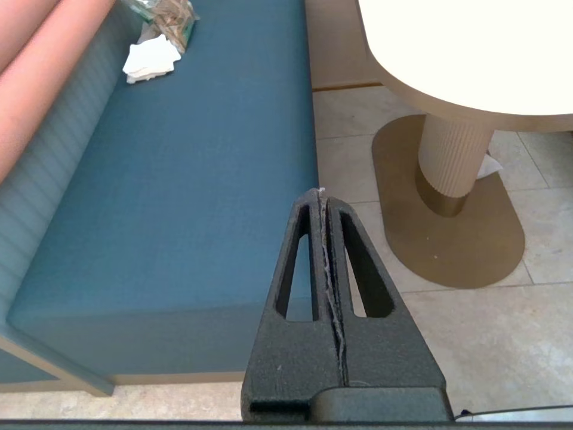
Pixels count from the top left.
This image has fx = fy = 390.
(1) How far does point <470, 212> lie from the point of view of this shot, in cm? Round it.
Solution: It's about 120 centimetres away.
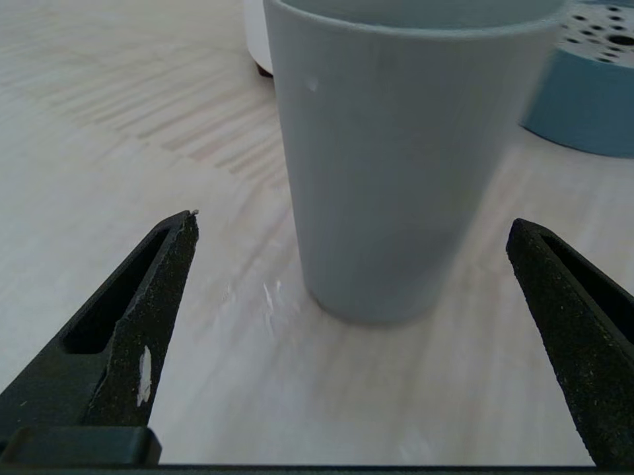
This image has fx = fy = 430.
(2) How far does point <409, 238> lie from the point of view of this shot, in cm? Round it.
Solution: It's about 13 centimetres away.
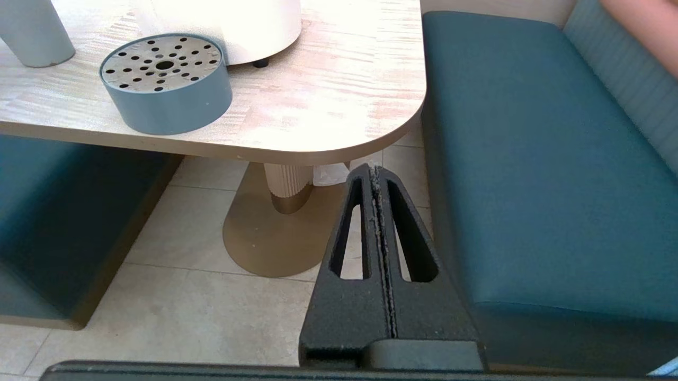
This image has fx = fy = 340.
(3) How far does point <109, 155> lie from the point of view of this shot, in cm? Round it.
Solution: It's about 91 centimetres away.
